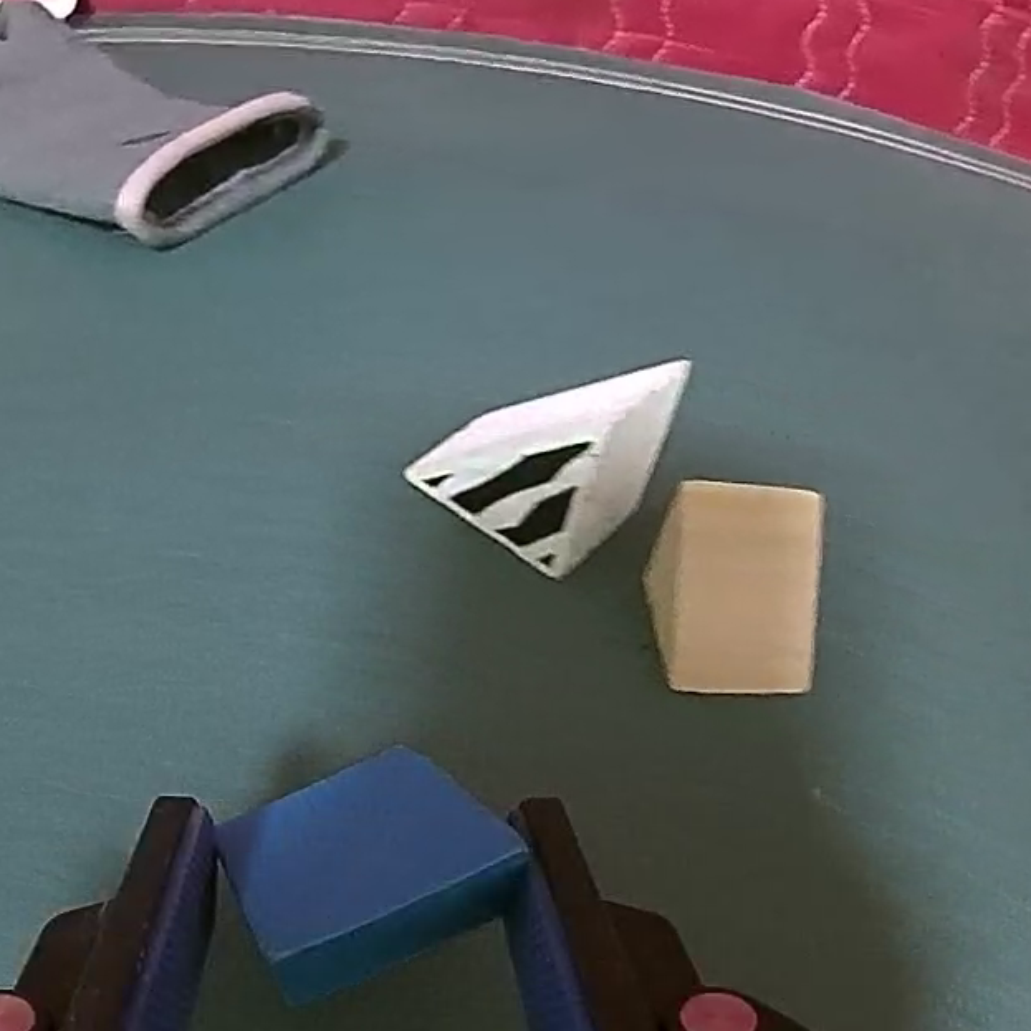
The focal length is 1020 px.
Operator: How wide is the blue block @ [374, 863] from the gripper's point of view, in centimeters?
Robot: 3.0
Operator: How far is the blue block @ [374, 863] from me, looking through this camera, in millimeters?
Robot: 111
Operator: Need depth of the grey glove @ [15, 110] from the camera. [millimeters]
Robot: 296
